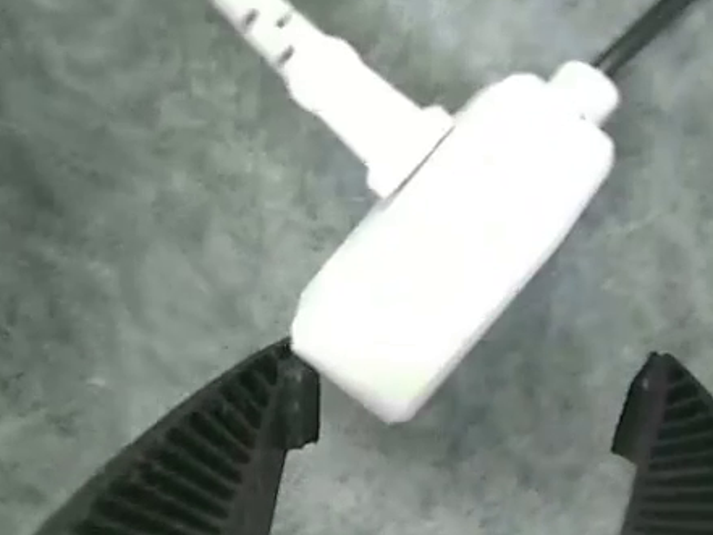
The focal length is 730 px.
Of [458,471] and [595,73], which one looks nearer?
[595,73]

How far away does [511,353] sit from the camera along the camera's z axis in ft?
0.421

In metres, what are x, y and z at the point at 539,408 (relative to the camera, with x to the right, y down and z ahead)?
(0.033, 0.025, 0.130)

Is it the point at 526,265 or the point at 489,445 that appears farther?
the point at 489,445

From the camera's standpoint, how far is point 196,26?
0.388 ft

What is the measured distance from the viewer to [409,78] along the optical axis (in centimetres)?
11.9

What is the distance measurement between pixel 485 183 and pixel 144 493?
0.060m

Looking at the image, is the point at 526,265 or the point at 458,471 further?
the point at 458,471

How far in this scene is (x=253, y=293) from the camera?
0.420 ft

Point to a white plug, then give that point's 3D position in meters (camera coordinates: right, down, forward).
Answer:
[333,80], at (-0.003, -0.026, 0.102)

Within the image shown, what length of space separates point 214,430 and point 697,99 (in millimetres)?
92

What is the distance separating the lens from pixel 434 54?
0.118 m

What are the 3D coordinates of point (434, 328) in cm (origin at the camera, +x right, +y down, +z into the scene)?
(1.1, 0.9, 10.6)

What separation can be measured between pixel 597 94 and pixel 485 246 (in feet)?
0.086

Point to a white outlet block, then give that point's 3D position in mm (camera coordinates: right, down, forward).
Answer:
[453, 249], at (14, -3, 104)

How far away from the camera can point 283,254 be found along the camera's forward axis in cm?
12.6

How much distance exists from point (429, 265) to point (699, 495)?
4.5 cm

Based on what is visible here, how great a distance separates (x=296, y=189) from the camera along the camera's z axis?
0.406 feet

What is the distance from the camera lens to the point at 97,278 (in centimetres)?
12.8
